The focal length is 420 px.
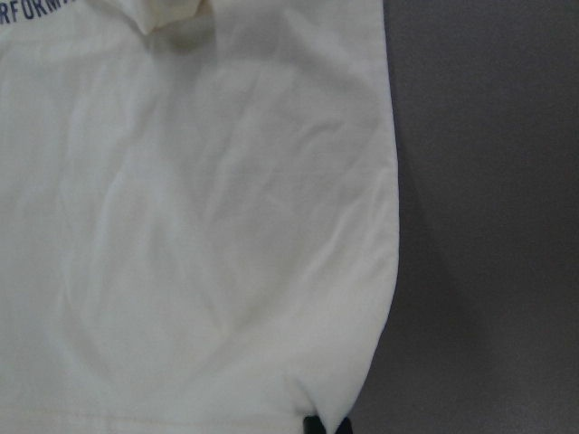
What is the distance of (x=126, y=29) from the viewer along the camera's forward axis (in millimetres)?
200

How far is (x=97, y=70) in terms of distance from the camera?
20.5 cm

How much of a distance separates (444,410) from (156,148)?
0.181 meters

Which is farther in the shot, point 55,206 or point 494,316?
point 55,206

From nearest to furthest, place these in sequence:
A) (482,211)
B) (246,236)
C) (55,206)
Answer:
(482,211) → (246,236) → (55,206)

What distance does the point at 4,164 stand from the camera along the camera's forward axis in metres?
0.222

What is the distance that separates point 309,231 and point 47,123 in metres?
0.146

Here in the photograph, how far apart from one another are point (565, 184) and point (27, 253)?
0.261m

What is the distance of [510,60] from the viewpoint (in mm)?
168

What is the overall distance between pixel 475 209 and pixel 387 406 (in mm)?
99

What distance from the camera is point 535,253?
6.85 inches

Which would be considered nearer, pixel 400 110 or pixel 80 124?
pixel 400 110

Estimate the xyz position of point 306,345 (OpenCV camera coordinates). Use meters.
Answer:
(0.007, 0.059, 0.188)

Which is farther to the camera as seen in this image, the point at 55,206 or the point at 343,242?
the point at 55,206

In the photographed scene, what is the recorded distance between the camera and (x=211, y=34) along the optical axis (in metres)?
0.191

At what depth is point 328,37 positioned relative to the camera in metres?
0.181

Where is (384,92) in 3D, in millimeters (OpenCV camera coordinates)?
(40, -53, 178)

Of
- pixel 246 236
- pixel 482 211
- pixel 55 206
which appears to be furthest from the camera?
pixel 55 206

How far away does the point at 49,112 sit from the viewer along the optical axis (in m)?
0.213

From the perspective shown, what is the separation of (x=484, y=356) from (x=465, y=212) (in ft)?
0.211

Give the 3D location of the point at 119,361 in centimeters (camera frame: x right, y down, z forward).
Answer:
(-9.0, 7.7, 22.1)

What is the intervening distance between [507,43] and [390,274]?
0.106 meters

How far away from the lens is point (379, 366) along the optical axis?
193mm
